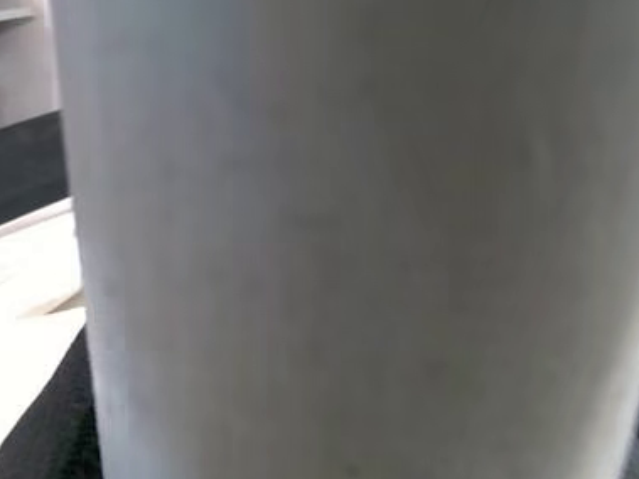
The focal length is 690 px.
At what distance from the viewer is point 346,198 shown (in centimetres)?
5.3

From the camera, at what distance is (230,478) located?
0.061 m

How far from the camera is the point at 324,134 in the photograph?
0.051 metres

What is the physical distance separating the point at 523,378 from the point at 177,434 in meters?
0.030

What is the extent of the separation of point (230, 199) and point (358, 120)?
12mm

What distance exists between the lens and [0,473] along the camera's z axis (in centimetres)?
6.3

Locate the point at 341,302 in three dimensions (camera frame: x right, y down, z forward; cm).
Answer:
(0.2, 0.5, 5.5)

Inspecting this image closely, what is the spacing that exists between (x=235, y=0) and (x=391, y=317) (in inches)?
1.06

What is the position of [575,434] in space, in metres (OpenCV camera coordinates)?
(0.022, 0.017, 0.063)

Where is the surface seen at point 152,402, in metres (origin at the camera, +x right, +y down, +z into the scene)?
(-0.015, 0.015, 0.061)

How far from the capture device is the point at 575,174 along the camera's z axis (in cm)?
5.3

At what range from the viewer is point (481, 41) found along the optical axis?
49mm

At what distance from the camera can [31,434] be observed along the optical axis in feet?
0.218

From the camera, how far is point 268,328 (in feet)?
0.184

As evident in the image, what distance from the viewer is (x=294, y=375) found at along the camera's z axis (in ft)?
0.188

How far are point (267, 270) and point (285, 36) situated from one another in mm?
18
